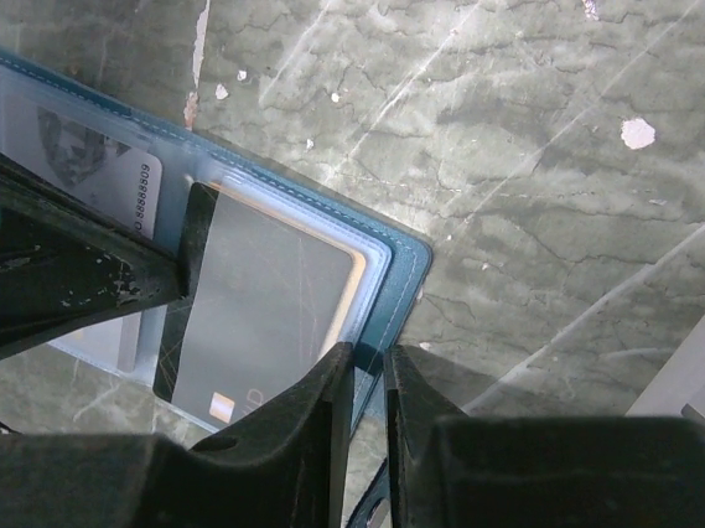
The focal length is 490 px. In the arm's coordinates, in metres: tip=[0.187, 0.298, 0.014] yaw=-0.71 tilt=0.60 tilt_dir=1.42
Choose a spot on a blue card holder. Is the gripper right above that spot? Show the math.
Blue card holder: pixel (73, 135)
Spot straight below the gripper: (377, 349)
Offset right in the picture ≈ -0.102 m
Offset up in the picture ≈ 0.060 m
Picture right, in the arm's axes = (cos(yaw), sin(yaw)) = (cos(-0.71), sin(-0.71)) = (0.758, -0.652)
Picture up, in the arm's axes = (-sin(yaw), cos(yaw)) = (0.652, 0.758)
Move = offset right × picture right + offset up × picture up = -0.102 × (0.758, -0.652) + 0.060 × (0.652, 0.758) = (-0.038, 0.112) m
Target = tip + move = (0.187, 0.298) + (-0.038, 0.112) = (0.149, 0.410) m
Length of the move = √((-0.038)² + 0.112²) = 0.118 m
Lined up (within 0.02 m)? 0.118 ≥ 0.02, so no
